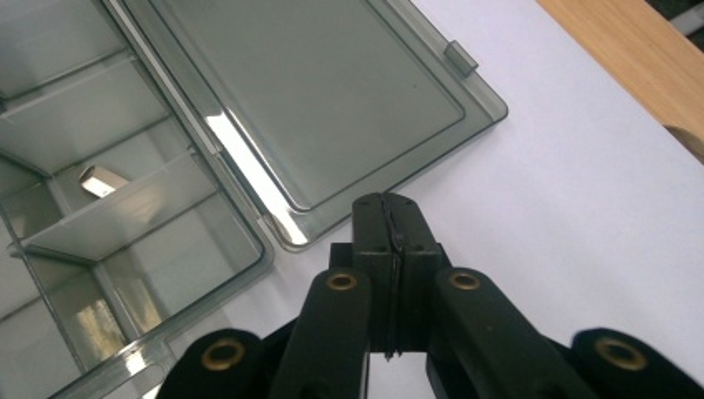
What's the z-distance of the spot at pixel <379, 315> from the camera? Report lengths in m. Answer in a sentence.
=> In camera coordinates, the spot at pixel <379, 315> has a depth of 0.079 m.
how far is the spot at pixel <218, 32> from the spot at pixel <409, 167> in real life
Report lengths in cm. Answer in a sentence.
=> Between the spot at pixel <409, 167> and the spot at pixel <218, 32>, the distance is 12.9 cm.
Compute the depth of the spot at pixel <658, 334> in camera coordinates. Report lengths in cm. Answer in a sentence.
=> The spot at pixel <658, 334> has a depth from the camera of 16.6 cm.
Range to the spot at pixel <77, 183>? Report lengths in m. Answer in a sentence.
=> The range from the camera to the spot at pixel <77, 183> is 0.165 m.
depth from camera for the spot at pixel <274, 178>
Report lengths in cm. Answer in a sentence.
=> The z-distance from the camera to the spot at pixel <274, 178> is 17.3 cm.
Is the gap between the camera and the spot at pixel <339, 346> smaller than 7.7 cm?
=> yes
